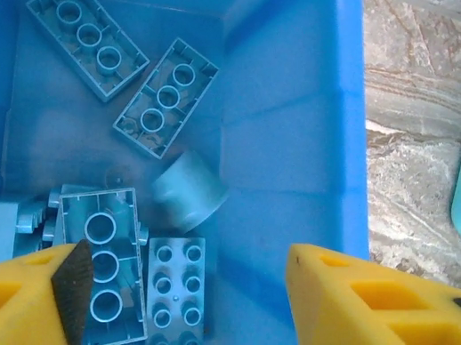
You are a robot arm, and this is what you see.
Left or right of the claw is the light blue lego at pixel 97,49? Left
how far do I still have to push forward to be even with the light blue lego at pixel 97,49 About 12.6 centimetres
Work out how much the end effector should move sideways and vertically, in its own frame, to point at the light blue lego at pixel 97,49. Left 5.0 centimetres, up 3.0 centimetres
